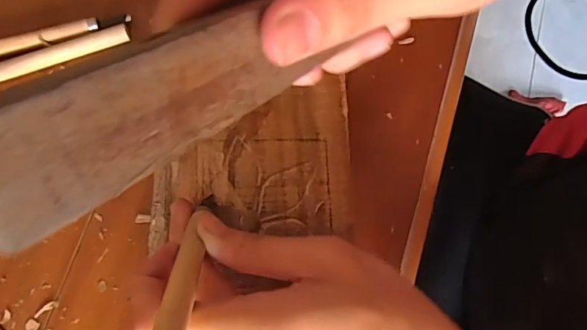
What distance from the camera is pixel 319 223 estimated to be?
0.25 metres

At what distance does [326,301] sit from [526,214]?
0.25m

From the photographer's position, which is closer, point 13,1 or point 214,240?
point 214,240

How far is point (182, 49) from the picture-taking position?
106 mm

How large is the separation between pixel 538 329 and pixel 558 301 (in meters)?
0.03

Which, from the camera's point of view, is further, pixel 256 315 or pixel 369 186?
pixel 369 186

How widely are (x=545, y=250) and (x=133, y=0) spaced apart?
0.36 metres

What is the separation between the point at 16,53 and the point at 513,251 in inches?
15.66

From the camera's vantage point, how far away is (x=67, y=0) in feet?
1.09

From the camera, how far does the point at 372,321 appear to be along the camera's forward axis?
173mm

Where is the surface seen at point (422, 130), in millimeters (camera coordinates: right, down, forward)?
(86, -23, 304)

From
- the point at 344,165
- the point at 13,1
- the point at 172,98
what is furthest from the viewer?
the point at 13,1

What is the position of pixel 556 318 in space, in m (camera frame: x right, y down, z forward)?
(0.186, 0.108, 0.323)

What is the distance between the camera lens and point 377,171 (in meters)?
0.30

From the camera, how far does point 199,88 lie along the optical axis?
0.11 metres

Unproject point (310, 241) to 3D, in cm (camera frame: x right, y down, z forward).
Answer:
(0.8, 3.4, 20.0)

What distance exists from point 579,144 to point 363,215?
0.735ft

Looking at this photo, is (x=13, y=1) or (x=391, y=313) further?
(x=13, y=1)

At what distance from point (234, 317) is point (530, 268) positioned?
272mm

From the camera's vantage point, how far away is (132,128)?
0.323 feet

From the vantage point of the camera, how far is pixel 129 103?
97 millimetres

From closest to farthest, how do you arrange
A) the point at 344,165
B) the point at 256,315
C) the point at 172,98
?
the point at 172,98, the point at 256,315, the point at 344,165

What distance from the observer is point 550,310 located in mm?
327
